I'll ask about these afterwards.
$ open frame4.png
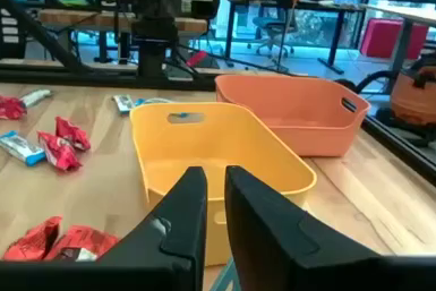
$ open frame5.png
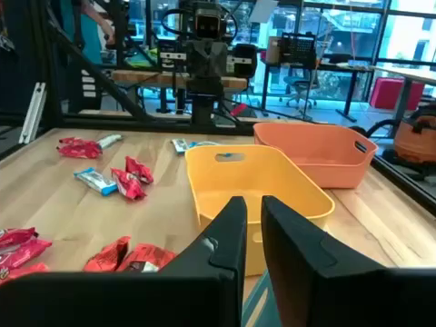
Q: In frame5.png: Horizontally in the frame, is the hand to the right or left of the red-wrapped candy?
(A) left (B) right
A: B
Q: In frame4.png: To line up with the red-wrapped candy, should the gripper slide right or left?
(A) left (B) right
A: A
